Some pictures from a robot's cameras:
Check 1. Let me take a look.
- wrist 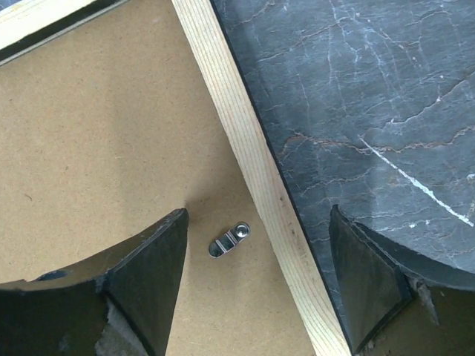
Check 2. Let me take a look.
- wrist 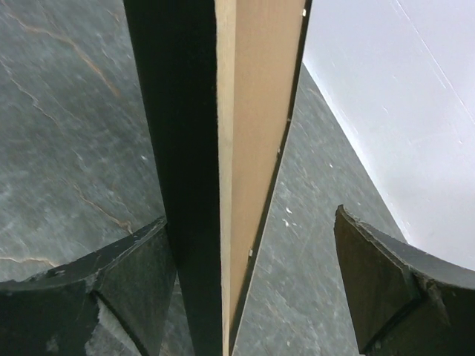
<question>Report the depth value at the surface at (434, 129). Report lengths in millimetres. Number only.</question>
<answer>660</answer>
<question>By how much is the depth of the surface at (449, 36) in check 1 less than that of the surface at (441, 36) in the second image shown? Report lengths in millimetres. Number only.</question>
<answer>485</answer>
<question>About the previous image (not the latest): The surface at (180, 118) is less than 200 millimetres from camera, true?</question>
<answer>Yes</answer>
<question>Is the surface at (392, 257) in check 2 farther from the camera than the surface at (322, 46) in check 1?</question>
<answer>No</answer>
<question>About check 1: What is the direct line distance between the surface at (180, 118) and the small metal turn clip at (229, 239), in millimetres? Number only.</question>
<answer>64</answer>
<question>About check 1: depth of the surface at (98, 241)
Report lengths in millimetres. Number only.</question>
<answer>168</answer>
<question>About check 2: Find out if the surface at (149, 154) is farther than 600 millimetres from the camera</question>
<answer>No</answer>
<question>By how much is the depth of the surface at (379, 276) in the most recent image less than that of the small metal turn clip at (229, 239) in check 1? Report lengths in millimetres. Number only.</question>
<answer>72</answer>
